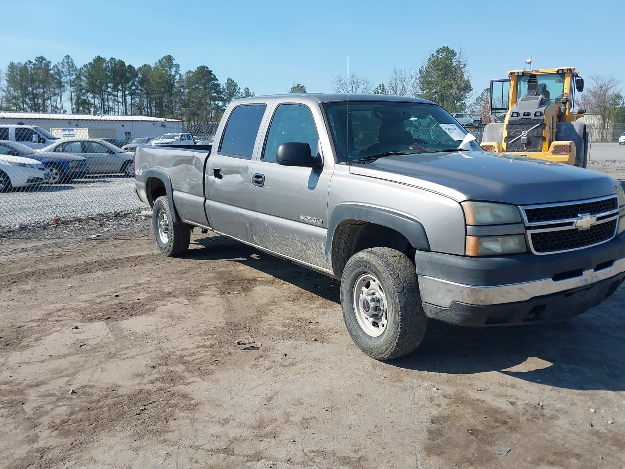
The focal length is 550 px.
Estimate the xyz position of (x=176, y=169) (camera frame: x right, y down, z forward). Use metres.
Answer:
(-1.69, -0.81, 6.90)

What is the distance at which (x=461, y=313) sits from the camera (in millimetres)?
3486

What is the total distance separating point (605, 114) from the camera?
2455 inches

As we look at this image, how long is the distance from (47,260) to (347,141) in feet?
17.2

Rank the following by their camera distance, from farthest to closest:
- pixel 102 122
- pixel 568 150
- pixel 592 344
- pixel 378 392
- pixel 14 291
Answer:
pixel 102 122, pixel 568 150, pixel 14 291, pixel 592 344, pixel 378 392

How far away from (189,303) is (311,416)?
8.76 ft

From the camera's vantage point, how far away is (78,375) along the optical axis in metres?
4.11

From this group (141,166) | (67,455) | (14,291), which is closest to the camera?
(67,455)

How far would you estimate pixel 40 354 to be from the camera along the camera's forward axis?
4509 mm

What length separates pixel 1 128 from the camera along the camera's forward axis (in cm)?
2267

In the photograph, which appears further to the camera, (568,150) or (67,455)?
(568,150)

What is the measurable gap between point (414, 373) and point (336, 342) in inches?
33.0

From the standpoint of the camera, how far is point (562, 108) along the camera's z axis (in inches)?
556

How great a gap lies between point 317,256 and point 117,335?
1925mm

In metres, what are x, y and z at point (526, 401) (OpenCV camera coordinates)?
(1.40, 1.09, 3.53)

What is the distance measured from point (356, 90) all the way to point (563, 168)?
4.60m

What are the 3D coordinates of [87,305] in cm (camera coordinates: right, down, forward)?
(-235, 74, 578)

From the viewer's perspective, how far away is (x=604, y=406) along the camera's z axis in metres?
3.42

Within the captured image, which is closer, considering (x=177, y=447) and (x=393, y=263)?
(x=177, y=447)

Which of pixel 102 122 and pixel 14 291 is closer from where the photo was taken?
pixel 14 291

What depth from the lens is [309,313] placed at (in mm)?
5344

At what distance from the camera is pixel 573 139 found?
13.0 m

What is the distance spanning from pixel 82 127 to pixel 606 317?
50087 millimetres
